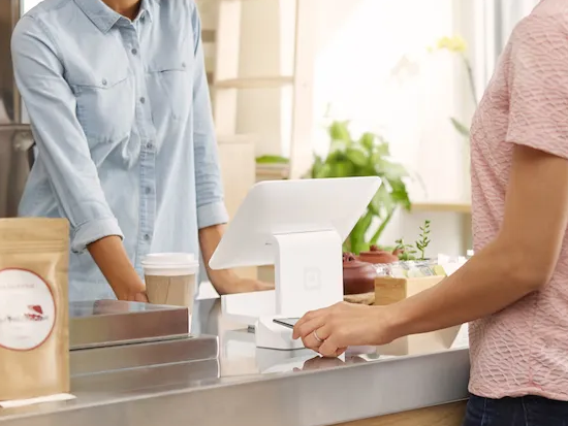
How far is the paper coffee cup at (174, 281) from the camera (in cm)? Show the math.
Opposite edges: (171, 252), (171, 305)
Real size ≈ 7.5 cm
Apparent size = 305 - 252 = 53 px
Focal length ≈ 1320 px
Depth = focal length × real size / apparent size = 1320 × 7.5 / 53 = 186.8 cm
